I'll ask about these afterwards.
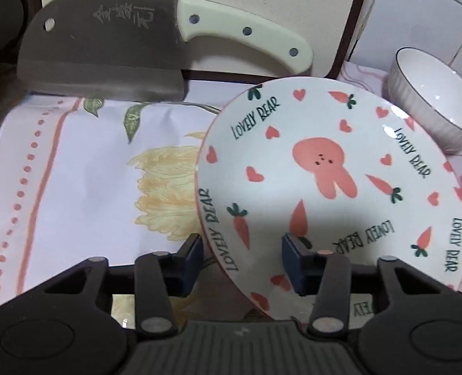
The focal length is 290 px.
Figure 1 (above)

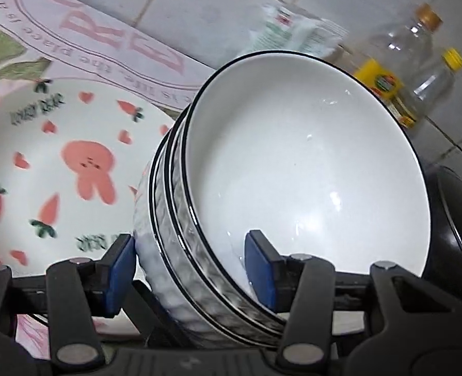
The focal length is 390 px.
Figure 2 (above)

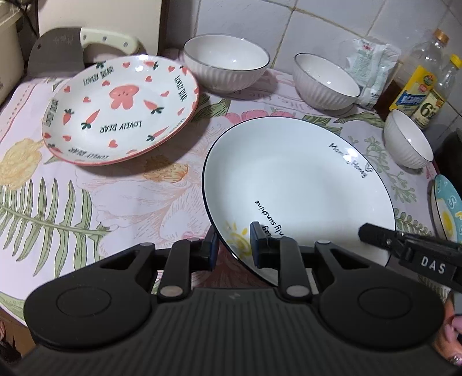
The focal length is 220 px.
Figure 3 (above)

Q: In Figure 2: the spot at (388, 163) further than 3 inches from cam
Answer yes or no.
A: Yes
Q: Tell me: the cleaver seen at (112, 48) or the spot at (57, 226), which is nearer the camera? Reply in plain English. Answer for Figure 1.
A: It looks like the spot at (57, 226) is nearer.
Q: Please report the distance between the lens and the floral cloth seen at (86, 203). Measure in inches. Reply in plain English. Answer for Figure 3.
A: Roughly 6.8 inches.
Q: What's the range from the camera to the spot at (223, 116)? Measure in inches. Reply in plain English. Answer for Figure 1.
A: Looks like 7.2 inches.
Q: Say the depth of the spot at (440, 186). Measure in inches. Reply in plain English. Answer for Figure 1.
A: The spot at (440, 186) sits about 7.4 inches away.
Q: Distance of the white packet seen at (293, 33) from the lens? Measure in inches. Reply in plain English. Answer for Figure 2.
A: I'd say 17.1 inches.
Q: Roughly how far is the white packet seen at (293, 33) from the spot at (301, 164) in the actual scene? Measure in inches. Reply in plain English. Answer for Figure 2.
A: Approximately 11.8 inches.
